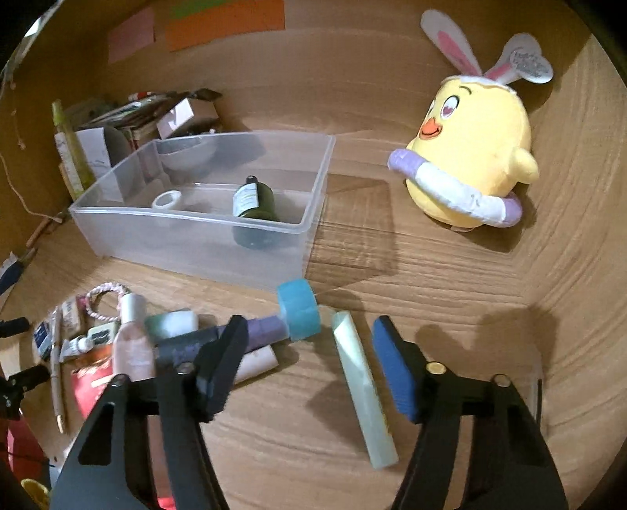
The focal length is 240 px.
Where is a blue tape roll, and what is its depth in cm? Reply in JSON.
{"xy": [297, 300], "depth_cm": 14.3}
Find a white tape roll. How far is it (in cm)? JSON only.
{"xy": [171, 199], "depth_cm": 24.1}
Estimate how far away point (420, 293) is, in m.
0.19
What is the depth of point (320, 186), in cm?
16.0
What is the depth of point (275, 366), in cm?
14.1
